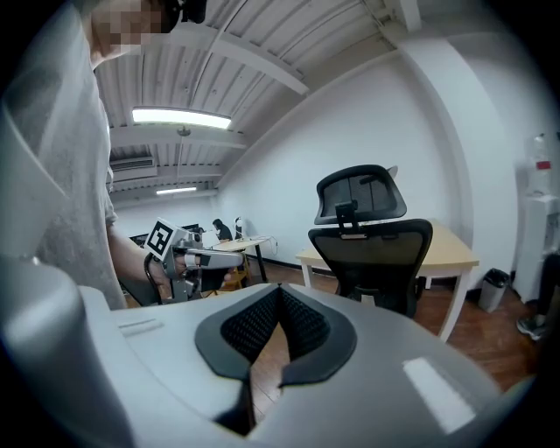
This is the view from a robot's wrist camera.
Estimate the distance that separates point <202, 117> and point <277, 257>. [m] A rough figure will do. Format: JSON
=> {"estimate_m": 2.7}
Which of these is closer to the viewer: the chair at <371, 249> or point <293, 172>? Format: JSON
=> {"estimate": "chair at <371, 249>"}
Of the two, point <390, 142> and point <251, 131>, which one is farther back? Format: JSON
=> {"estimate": "point <251, 131>"}
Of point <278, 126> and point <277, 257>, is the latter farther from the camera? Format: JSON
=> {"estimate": true}
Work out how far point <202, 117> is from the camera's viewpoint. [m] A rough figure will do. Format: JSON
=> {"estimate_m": 1.2}
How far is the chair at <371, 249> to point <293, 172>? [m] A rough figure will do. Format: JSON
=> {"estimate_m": 1.8}
